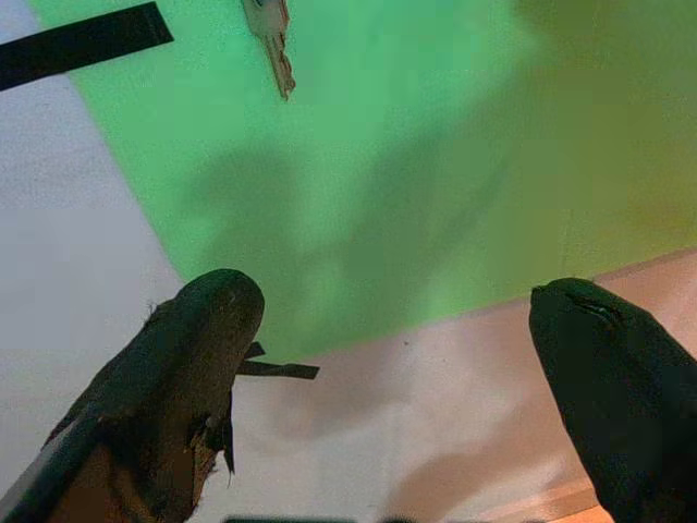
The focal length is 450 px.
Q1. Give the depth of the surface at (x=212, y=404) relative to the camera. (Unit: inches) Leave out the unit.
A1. 3.0

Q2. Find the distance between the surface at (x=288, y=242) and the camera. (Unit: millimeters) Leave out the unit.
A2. 286

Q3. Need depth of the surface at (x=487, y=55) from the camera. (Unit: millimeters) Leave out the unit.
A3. 236

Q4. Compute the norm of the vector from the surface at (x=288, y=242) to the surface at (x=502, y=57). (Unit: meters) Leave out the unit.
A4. 0.163

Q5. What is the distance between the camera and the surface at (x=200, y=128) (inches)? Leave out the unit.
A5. 9.0

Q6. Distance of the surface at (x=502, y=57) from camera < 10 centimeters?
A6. no

